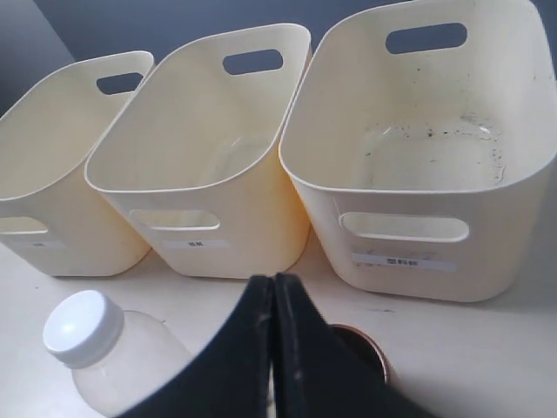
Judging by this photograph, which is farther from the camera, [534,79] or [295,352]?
[534,79]

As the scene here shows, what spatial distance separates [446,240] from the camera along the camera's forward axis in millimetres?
275

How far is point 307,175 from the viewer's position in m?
0.346

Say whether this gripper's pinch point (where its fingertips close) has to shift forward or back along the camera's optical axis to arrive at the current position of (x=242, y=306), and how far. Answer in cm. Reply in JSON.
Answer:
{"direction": "back", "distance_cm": 2.4}

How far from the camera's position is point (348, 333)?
271 mm

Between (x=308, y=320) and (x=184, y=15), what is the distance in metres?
0.932

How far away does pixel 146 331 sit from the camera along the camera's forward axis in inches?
10.35

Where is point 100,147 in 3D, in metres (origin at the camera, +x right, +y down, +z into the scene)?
(-0.158, -0.039, 0.387)

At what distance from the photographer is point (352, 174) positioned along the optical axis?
0.460 m

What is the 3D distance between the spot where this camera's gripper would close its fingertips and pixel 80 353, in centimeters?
15.6

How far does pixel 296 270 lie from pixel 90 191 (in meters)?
0.202

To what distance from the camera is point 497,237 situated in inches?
10.39

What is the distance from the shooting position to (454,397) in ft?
0.969

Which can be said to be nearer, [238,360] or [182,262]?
[238,360]

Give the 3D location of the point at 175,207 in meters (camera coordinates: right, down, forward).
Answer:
(-0.077, 0.012, 0.323)

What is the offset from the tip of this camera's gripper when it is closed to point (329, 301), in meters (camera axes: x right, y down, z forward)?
(0.046, 0.064, 0.252)

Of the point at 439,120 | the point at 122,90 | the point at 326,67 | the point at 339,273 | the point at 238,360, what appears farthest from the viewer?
the point at 122,90

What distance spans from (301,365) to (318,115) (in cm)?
32.2

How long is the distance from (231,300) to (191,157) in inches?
7.53

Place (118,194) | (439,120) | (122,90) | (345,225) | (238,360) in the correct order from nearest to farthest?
(238,360)
(345,225)
(118,194)
(439,120)
(122,90)

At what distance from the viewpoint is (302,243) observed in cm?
40.2

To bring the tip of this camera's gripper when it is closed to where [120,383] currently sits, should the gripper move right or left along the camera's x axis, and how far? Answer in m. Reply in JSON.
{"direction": "left", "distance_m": 0.087}

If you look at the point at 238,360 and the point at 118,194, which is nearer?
the point at 238,360

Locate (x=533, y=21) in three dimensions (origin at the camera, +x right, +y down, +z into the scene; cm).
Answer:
(19.7, -13.0, 33.2)

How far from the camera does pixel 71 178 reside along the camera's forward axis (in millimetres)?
375

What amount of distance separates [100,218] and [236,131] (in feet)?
0.708

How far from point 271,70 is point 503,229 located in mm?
319
